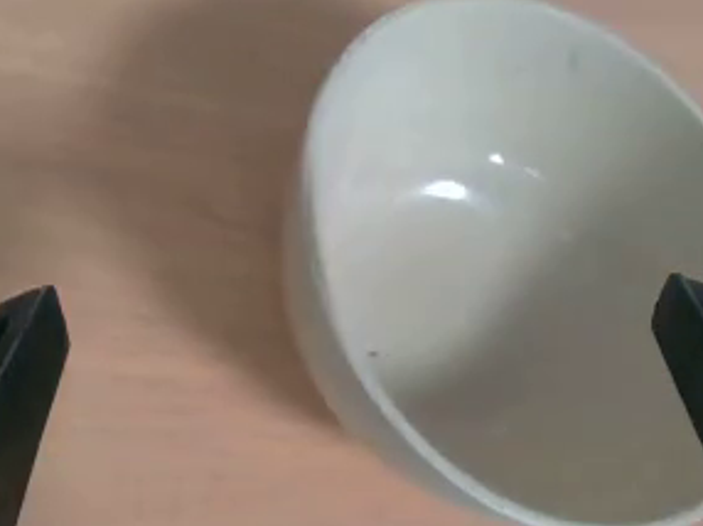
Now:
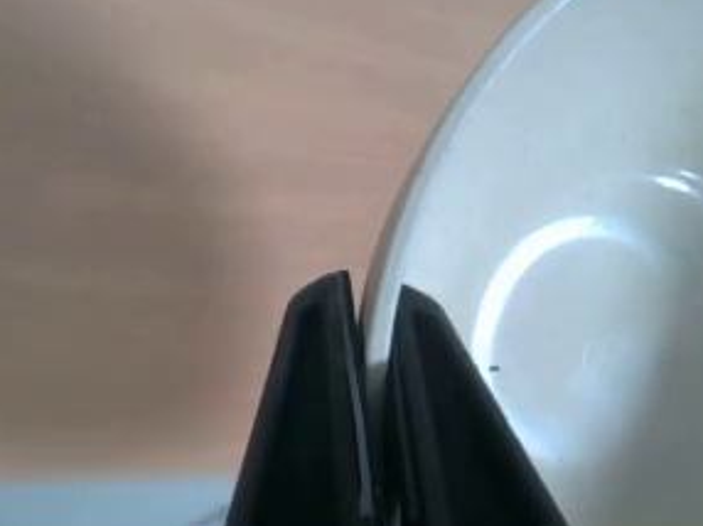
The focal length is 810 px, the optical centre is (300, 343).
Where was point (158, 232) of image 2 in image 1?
[261, 327]
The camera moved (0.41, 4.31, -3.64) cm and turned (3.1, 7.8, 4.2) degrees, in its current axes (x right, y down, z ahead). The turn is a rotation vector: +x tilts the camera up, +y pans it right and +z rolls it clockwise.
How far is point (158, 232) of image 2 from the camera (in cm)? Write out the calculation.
Same point in image 1: (261, 327)
Lens distortion: small
With the camera's turn undone = (261, 327) rotated by (-3.1, -7.8, -4.2) degrees = (150, 378)
Disparity in y = 378 - 232 = 146 px
Pixels from centre = 378 - 343 = 35 px
Depth = (focal length * move down - pixels from centre * move ahead) / disparity = (810 * 4.31 - 35 * (-3.64)) / 146 = (3491.1 - (-127.4)) / 146 = 3618.5 / 146 = 24.8 cm
